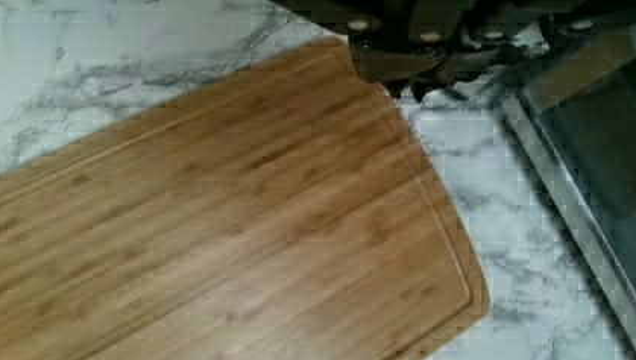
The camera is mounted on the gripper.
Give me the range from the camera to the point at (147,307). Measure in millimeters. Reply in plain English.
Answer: Relative to the camera, the point at (147,307) sits at a depth of 371 millimeters.
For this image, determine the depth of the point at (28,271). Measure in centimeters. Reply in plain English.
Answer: The distance between the lens and the point at (28,271) is 36.3 centimeters.
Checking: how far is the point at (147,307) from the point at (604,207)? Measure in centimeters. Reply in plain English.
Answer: The estimated distance from the point at (604,207) to the point at (147,307) is 41.5 centimeters.
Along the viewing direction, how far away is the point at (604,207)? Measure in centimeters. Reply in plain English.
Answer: The distance from the camera to the point at (604,207) is 43.9 centimeters.
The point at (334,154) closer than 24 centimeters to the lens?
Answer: No
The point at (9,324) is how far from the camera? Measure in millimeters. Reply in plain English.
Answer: Looking through the camera, the point at (9,324) is about 352 millimeters away.
